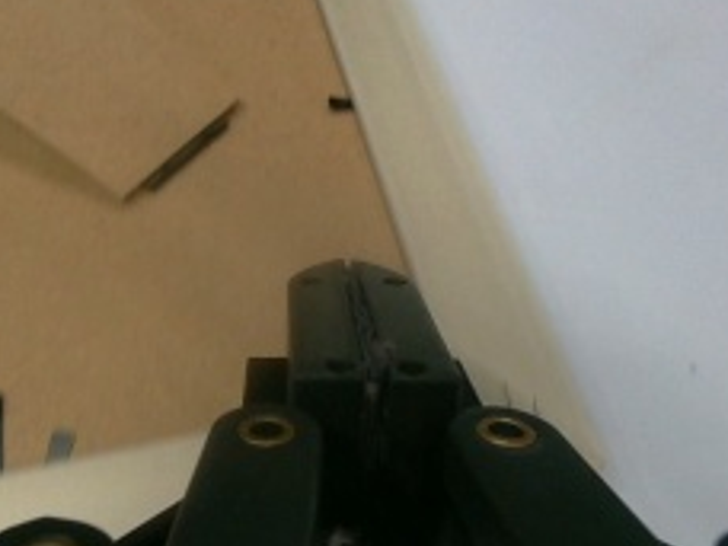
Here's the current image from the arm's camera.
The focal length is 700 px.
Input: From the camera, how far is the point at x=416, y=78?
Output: 18.2 centimeters.
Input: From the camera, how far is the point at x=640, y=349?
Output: 16.8 centimeters.
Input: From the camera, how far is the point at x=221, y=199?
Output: 16.3 centimeters.
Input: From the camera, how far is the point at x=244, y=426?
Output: 7.2 centimeters.
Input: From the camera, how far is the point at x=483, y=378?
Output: 14.1 centimeters.
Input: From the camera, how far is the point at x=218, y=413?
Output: 13.7 centimeters.
